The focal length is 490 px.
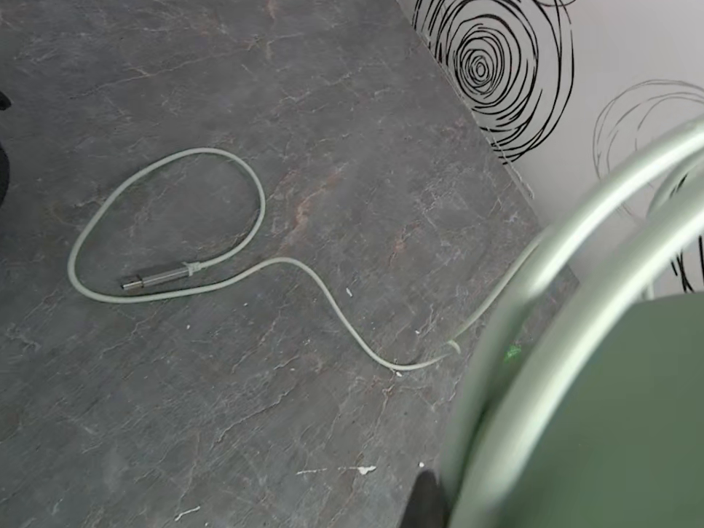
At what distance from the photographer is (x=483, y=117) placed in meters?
0.76

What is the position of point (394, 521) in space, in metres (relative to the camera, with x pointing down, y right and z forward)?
(0.200, 0.040, 0.431)

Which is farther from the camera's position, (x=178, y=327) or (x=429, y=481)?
(x=178, y=327)

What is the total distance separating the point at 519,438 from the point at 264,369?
39.1cm

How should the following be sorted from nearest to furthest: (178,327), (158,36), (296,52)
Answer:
(178,327)
(158,36)
(296,52)

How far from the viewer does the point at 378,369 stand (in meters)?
0.48

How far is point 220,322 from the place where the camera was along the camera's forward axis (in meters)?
0.44

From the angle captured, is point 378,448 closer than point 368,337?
Yes

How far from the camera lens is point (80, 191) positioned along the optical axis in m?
0.44

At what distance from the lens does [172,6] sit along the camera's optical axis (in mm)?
548

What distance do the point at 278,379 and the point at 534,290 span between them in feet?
1.25

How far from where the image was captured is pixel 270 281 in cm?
47.1

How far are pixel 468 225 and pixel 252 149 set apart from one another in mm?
270

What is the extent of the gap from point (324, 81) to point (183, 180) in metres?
0.22

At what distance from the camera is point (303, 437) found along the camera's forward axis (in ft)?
1.41

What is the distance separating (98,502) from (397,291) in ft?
0.92

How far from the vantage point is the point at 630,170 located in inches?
3.09

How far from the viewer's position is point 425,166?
618 millimetres

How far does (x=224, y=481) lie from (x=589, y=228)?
374 mm

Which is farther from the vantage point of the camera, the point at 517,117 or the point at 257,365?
the point at 517,117

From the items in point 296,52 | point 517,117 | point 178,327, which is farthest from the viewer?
point 517,117

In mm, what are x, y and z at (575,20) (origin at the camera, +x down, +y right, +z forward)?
(-311, 304, 595)

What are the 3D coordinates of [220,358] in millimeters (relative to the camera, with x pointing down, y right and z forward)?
(68, -99, 429)
